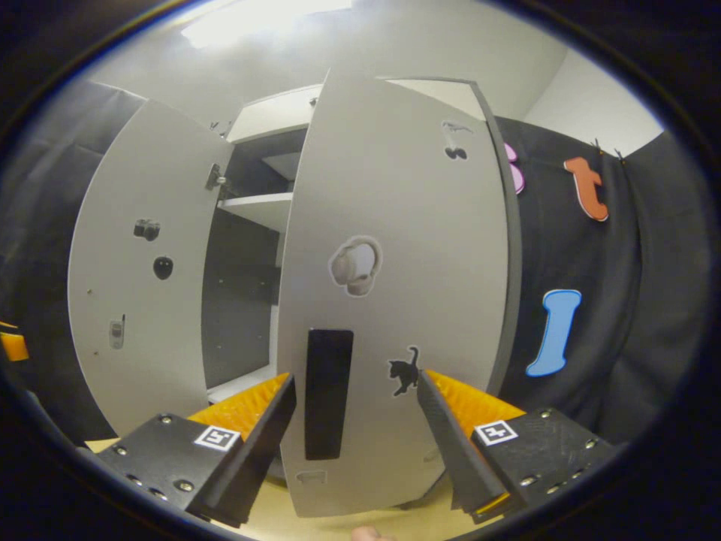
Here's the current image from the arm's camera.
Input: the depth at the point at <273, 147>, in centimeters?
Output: The depth of the point at <273, 147> is 44.3 cm.
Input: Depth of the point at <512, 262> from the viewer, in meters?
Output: Looking through the camera, the point at <512, 262> is about 0.257 m away.
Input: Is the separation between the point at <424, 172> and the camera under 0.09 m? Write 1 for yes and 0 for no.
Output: 0
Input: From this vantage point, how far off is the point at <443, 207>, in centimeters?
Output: In this image, the depth of the point at <443, 207> is roughly 21.7 cm.
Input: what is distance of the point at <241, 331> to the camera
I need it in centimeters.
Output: Measured from the camera, the point at <241, 331> is 51.8 cm away.
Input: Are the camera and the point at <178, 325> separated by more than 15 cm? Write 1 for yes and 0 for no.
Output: 1
